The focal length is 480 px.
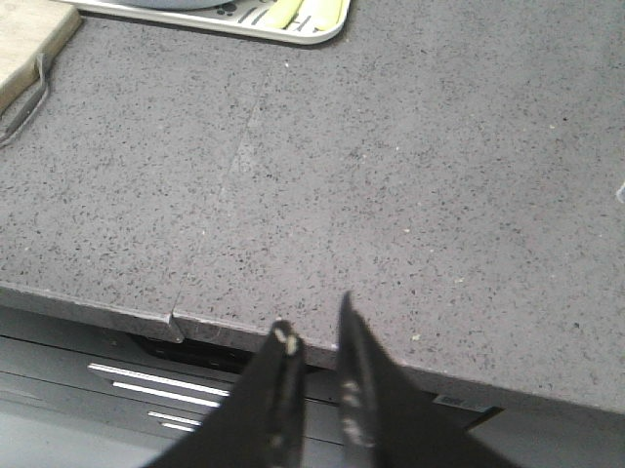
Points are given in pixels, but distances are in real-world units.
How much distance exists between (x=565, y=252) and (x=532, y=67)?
0.585 feet

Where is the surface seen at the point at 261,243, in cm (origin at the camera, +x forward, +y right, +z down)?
(30.7, -3.1, 1.3)

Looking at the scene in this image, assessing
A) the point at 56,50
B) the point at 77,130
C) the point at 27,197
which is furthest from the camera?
the point at 56,50

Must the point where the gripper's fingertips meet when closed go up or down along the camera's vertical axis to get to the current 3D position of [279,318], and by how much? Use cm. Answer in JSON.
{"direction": "down", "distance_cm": 2.4}

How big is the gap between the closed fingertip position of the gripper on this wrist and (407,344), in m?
0.17

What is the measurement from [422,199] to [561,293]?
0.333 ft

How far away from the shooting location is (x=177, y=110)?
0.37m

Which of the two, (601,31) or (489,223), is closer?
(489,223)

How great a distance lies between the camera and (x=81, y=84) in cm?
38.2

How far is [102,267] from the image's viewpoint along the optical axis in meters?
0.29

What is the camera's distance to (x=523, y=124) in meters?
0.37

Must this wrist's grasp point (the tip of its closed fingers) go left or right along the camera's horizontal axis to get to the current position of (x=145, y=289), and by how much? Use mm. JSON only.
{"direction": "left", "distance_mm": 100}

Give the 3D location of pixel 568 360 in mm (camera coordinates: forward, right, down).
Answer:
(270, 144, 77)

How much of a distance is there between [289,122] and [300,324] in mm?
161

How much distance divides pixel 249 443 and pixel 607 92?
0.43 meters

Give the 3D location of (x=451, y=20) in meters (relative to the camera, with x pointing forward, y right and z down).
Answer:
(0.438, 0.128, -0.182)

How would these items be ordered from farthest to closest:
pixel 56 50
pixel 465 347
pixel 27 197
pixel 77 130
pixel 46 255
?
pixel 56 50 > pixel 77 130 > pixel 27 197 > pixel 46 255 > pixel 465 347

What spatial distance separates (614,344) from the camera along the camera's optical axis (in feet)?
0.90

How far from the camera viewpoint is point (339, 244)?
30.7 centimetres

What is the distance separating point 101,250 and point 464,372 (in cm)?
22.7

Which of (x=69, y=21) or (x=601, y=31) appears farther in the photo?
(x=601, y=31)

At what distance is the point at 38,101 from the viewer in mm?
370

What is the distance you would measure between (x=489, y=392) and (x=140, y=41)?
0.38m

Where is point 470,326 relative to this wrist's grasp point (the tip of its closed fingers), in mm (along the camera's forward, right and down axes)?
(163, 90, 28)

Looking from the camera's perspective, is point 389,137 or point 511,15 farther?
point 511,15

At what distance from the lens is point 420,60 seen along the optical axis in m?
0.41

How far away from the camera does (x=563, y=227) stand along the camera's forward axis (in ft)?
1.04
